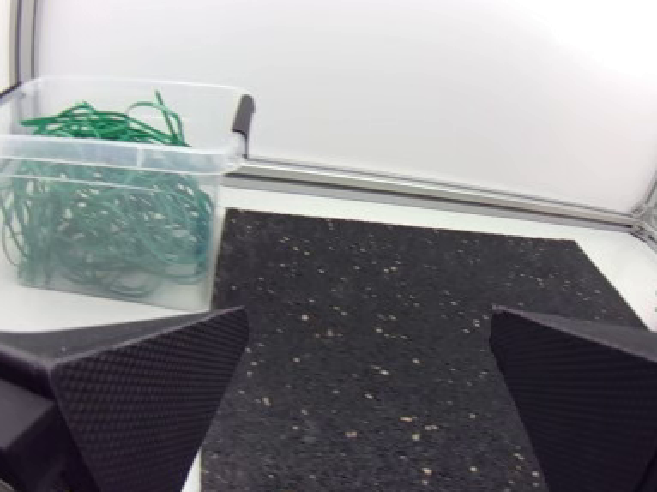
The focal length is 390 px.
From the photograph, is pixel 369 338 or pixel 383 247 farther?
pixel 383 247

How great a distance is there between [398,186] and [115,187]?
1.473 feet

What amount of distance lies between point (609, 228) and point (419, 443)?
78.0cm

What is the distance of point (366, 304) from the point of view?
403 mm

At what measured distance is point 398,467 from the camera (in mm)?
257

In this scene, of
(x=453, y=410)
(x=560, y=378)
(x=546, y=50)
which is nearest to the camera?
(x=560, y=378)

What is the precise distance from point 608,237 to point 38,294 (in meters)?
1.01

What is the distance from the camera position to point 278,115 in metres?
0.56

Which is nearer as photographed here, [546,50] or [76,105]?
[76,105]

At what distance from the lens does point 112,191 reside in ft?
0.86

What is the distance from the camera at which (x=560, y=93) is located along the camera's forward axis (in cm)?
57.7

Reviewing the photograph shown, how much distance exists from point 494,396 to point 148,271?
0.34m

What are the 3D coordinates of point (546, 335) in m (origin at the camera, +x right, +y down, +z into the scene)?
(0.046, 0.020, 0.072)

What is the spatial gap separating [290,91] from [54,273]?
0.40 m

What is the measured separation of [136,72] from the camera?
1.592ft

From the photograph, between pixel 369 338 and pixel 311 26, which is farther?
pixel 311 26

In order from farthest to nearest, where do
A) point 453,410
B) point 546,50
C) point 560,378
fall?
1. point 546,50
2. point 453,410
3. point 560,378

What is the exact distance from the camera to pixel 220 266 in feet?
1.33

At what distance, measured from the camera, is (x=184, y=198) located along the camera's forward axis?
27.5 centimetres

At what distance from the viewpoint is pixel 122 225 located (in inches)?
11.34

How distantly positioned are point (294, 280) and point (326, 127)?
27.7 centimetres

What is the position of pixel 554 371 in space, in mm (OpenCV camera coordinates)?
(45, 27, 67)

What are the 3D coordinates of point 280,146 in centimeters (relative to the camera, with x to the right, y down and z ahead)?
(-7.7, -15.4, 59.1)
